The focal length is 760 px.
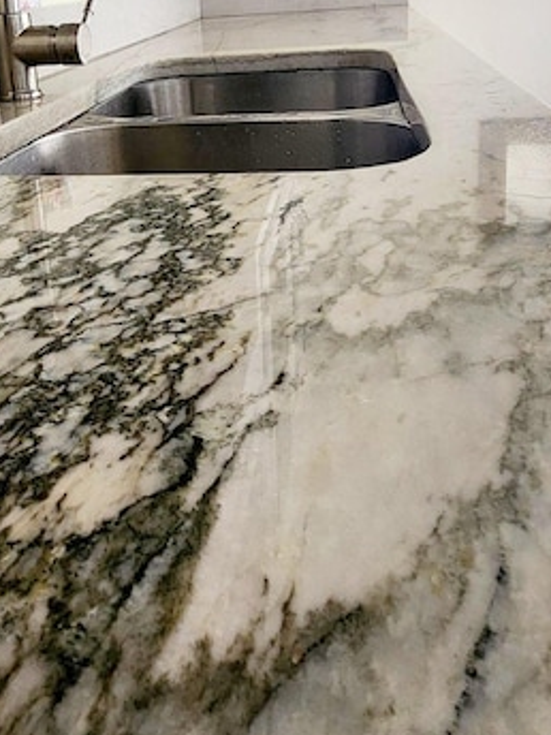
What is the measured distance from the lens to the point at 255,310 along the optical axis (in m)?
0.34

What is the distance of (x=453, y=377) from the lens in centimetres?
29

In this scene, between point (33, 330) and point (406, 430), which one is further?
point (33, 330)

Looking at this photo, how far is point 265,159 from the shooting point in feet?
2.93

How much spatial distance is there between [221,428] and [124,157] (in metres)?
0.67

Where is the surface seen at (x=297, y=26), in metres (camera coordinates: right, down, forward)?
(0.06, -0.82, 1.74)

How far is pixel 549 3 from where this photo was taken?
2.25m

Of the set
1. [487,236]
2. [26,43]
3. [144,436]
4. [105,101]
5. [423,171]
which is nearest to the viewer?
[144,436]

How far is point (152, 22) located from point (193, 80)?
1.79 feet

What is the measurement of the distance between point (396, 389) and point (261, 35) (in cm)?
153

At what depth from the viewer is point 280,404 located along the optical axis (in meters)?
0.27

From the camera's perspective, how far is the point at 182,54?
1.32 meters

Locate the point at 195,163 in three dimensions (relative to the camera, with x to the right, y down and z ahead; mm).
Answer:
(-94, -241, 879)

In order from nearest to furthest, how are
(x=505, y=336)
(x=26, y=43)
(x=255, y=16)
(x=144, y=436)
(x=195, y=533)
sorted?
(x=195, y=533) < (x=144, y=436) < (x=505, y=336) < (x=26, y=43) < (x=255, y=16)

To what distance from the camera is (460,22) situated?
231cm

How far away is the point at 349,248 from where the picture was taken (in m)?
0.41

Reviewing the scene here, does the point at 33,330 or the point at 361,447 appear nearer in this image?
the point at 361,447

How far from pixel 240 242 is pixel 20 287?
12 cm

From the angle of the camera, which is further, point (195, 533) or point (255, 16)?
point (255, 16)

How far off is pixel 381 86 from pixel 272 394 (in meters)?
1.02

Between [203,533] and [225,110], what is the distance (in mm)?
1179

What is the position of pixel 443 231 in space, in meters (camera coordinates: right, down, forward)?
(0.09, -0.07, 0.42)

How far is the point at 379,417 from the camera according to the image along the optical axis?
26cm
